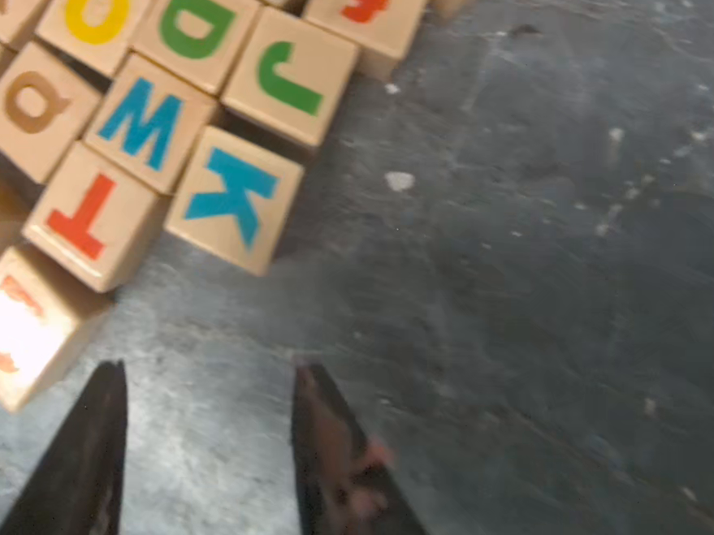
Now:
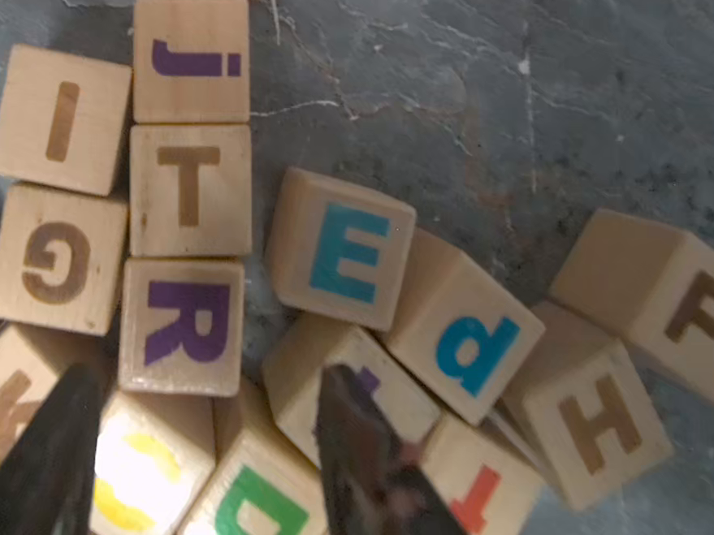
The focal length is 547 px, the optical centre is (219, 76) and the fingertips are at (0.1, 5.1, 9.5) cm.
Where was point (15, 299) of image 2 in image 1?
out of view
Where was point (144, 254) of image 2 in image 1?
out of view
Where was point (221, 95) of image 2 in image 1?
out of view
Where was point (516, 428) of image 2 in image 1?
out of view
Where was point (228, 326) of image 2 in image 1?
out of view
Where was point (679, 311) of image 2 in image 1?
out of view
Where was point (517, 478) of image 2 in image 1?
out of view
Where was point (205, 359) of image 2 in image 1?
out of view
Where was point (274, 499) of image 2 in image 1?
[205, 6]
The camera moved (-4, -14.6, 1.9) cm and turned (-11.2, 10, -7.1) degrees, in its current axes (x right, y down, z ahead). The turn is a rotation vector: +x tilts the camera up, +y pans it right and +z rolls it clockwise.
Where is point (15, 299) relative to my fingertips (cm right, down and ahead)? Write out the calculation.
Same point in image 1: out of view, so can't triangulate
Depth by eye ≈ 13.0 cm
Right of the camera ≈ -4.8 cm
Down from the camera ≈ 4.9 cm
From the fingertips = (right, down, depth) - fingertips = (-4.8, 4.9, 13.0) - (0.1, 5.1, 9.5) = (-4.9, -0.2, 3.5) cm
Between the fingers? no
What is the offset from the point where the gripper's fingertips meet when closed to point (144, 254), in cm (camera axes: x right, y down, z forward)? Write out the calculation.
Same point in image 1: out of view, so can't triangulate
Depth by eye ≈ 13.3 cm
Right of the camera ≈ -1.8 cm
Down from the camera ≈ 4.0 cm
From the fingertips = (right, down, depth) - fingertips = (-1.8, 4.0, 13.3) - (0.1, 5.1, 9.5) = (-1.9, -1.1, 3.8) cm
Between the fingers? no
